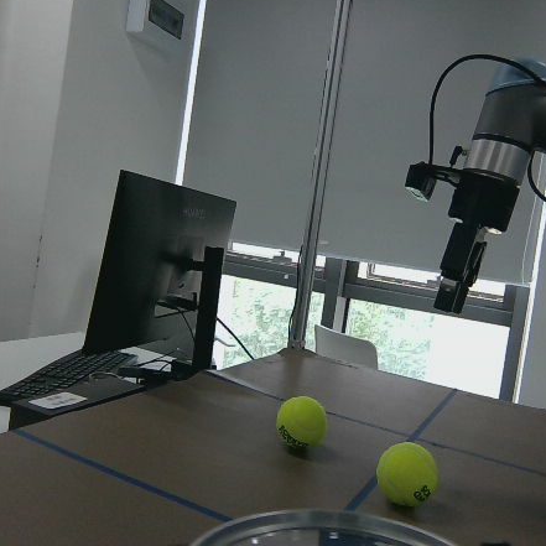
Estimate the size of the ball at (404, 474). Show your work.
Real size ≈ 6.7 cm
Edges: (377, 474), (437, 474)
Size in the image = 437 − 377 = 60 px
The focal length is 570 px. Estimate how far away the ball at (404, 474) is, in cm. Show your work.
Depth = focal length × real size / size in the image = 570 × 6.7 / 60 = 63.6 cm
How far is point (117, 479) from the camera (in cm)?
60.8
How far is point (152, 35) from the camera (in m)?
2.423
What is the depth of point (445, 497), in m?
0.689
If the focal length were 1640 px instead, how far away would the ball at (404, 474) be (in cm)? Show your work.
Depth = focal length × real size / size in the image = 1640 × 6.7 / 60 = 183.1 cm
